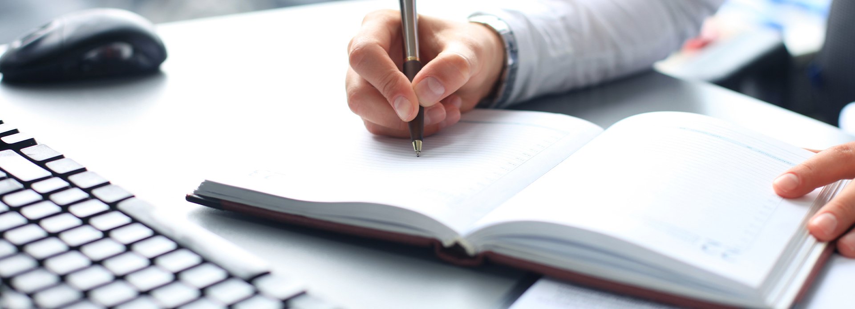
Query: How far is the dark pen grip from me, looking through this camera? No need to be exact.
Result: 19 inches
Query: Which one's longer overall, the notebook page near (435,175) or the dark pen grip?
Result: the notebook page
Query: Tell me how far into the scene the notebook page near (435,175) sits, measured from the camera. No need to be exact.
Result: 17 inches
